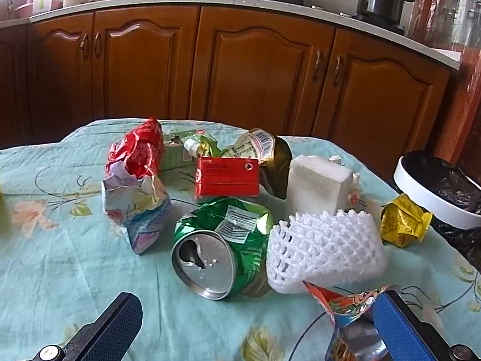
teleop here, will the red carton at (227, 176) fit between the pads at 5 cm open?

Yes.

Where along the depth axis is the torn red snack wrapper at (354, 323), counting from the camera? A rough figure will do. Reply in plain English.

The estimated depth of the torn red snack wrapper at (354, 323) from the camera is 17 cm.

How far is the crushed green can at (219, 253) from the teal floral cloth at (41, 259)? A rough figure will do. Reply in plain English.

Between the crushed green can at (219, 253) and the teal floral cloth at (41, 259), the distance is 16 cm.

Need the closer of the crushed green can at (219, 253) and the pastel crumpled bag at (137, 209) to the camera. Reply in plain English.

Measured from the camera, the closer of the crushed green can at (219, 253) and the pastel crumpled bag at (137, 209) is the crushed green can.

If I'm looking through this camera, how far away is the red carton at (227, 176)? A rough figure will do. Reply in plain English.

In this image, the depth of the red carton at (227, 176) is roughly 22 cm.

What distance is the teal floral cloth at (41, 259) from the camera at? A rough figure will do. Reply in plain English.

Seen from the camera, the teal floral cloth at (41, 259) lies at a depth of 19 cm.

